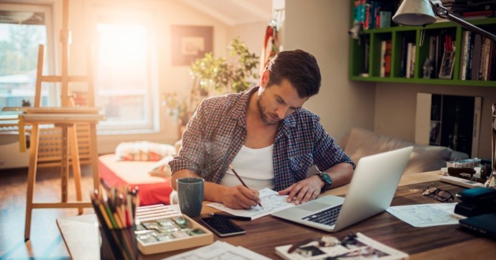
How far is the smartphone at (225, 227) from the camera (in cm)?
132.6
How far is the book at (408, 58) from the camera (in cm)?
323.0
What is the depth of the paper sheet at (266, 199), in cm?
154.5
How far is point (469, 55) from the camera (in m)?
2.79
